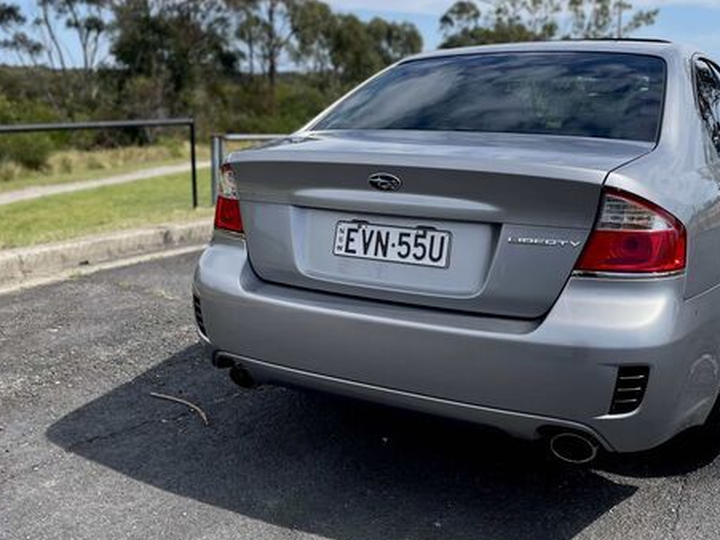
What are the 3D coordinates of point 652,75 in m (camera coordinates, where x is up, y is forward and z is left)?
(0.76, 2.96, -1.14)

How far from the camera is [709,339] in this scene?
7.92 ft

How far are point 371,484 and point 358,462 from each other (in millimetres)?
178

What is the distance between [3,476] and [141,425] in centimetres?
56

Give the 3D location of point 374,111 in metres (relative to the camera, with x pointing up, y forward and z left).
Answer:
(0.68, 3.28, -0.06)

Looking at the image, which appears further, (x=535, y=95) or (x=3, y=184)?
(x=3, y=184)

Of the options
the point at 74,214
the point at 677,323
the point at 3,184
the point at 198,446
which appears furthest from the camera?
the point at 3,184

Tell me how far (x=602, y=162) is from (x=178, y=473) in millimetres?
1838

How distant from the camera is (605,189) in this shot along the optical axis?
7.11 feet

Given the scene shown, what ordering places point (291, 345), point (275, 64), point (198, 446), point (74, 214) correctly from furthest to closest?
1. point (275, 64)
2. point (74, 214)
3. point (198, 446)
4. point (291, 345)

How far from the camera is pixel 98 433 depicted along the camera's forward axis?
10.5ft

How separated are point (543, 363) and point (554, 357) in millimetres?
38

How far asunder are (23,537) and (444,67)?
243cm

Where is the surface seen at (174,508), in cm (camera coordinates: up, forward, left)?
(-79, 265, 61)

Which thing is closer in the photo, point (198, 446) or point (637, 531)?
point (637, 531)

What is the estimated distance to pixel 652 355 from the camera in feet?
7.05

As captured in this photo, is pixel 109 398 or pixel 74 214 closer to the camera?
pixel 109 398

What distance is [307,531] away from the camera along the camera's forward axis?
98.7 inches

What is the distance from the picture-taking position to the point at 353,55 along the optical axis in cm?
5386

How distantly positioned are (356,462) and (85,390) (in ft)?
4.62

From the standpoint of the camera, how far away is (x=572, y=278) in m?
2.21

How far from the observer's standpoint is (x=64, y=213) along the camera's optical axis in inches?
391

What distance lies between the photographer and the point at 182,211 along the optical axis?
828cm
